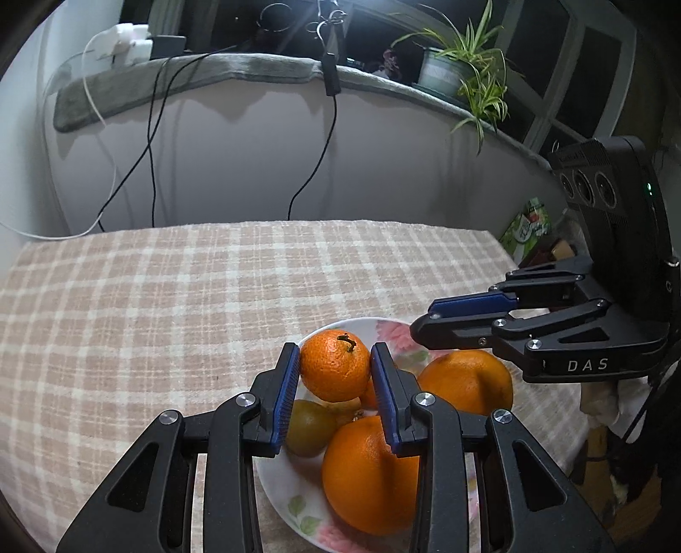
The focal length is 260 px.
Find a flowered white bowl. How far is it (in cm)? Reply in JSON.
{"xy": [279, 487], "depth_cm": 10.8}
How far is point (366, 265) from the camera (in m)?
0.29
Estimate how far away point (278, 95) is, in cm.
30.5
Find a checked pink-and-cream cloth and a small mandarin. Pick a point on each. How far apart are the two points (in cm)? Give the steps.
Checked pink-and-cream cloth: at (149, 298), depth ≈ 19.4 cm
Small mandarin: at (335, 367), depth ≈ 11.1 cm
Gap across the image ≈ 17.0 cm
Depth gap = 19.4 − 11.1 = 8.3 cm
Straight-line distance = √(gap across the image² + depth gap²) = √(17.0² + 8.3²) = 18.9 cm
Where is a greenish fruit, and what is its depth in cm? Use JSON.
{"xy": [309, 421], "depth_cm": 12.6}
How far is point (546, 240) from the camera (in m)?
0.63
